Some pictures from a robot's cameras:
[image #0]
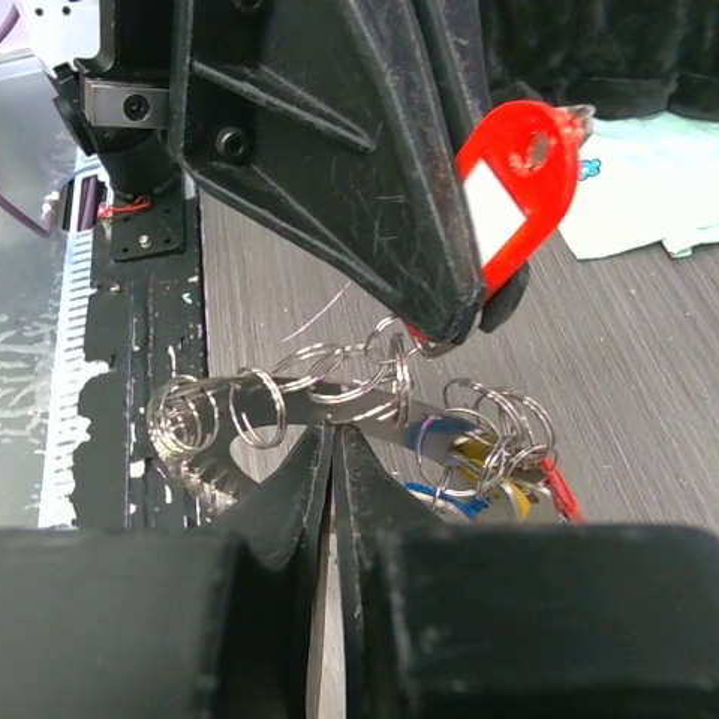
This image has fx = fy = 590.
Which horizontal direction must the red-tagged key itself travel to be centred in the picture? left
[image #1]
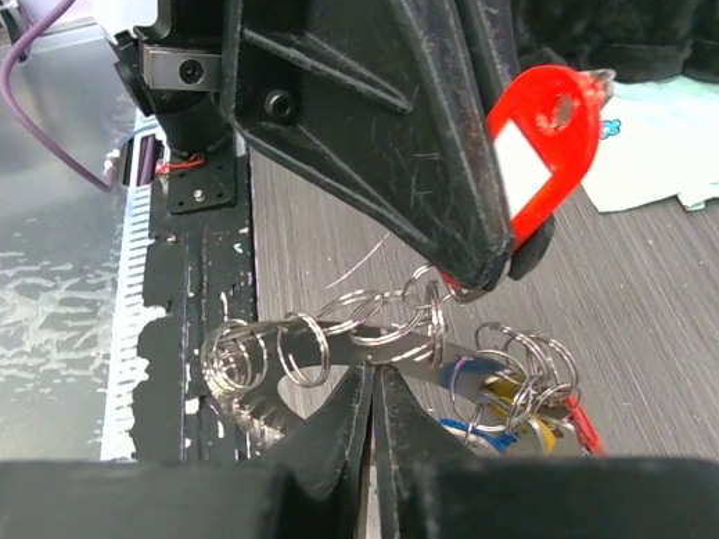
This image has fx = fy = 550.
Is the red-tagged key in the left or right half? right
